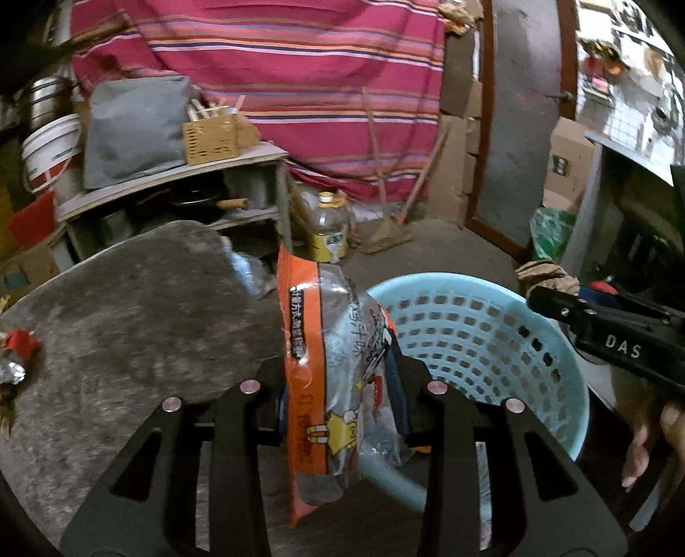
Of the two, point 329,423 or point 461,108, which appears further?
point 461,108

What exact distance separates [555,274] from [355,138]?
121.9cm

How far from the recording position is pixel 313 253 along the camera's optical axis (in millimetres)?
1150

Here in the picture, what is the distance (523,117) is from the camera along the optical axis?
958 mm

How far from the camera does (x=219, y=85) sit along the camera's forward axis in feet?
2.501

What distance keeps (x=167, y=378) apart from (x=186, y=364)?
2.3 centimetres

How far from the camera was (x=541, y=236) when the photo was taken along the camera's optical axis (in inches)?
29.68

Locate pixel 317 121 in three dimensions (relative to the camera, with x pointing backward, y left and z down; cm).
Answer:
(-104.7, 11.6, -68.3)

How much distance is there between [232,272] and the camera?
1.067 ft

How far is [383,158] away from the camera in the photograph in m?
1.303

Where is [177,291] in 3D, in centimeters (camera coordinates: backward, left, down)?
(-26.1, 19.0, 2.1)

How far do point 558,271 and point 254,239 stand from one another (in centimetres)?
100.6

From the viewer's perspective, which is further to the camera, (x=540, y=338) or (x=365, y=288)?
(x=365, y=288)

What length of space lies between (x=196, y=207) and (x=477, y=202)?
4.904ft

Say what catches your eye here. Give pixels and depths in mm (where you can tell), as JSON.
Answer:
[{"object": "striped red cloth", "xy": [278, 86], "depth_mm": 877}, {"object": "broom", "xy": [387, 231], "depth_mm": 1357}, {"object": "orange-and-clear snack wrapper", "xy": [325, 342]}, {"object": "yellow-labelled bottle", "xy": [329, 227], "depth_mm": 1098}, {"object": "red scrap", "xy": [19, 342]}]

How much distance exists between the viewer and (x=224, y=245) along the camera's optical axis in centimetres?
45.7

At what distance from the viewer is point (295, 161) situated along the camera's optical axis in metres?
1.131

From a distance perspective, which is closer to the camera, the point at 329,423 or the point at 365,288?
the point at 329,423
